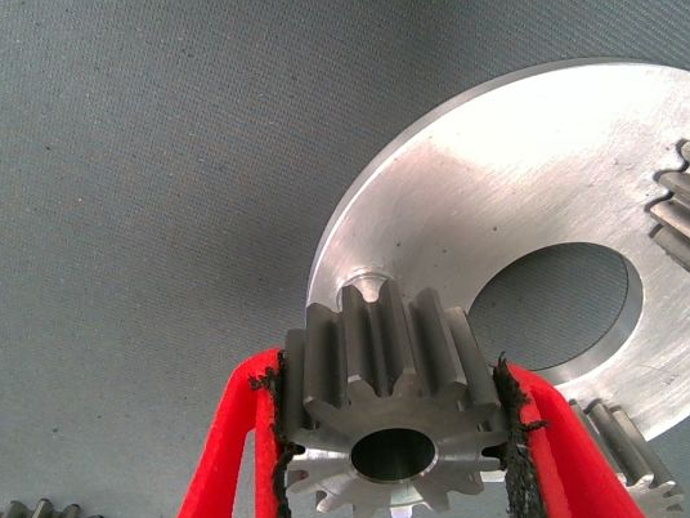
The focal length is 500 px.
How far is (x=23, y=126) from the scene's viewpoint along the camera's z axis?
10.9cm

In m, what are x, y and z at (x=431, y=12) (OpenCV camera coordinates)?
(0.019, -0.053, 0.106)

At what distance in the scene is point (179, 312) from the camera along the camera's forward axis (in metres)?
0.14

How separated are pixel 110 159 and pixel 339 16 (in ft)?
0.20

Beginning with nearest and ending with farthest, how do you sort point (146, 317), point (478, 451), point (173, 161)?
point (478, 451), point (173, 161), point (146, 317)

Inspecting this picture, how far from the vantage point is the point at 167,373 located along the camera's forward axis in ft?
0.48

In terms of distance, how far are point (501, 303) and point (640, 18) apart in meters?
0.08

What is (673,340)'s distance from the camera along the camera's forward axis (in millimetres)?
150

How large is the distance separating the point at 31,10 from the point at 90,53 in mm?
13

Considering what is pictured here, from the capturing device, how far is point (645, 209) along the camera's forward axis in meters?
0.13

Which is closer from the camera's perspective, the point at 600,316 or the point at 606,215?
the point at 606,215

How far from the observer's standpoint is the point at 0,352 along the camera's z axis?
0.14 metres

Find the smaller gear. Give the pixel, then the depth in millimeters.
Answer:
(394, 420), 82 millimeters

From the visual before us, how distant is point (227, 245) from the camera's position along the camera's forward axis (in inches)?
5.06

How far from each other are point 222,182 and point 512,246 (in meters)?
0.07

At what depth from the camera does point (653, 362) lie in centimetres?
15.4

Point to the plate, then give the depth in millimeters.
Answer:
(524,183), 119 millimeters

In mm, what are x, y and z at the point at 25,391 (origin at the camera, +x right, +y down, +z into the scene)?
(-94, 39, 146)
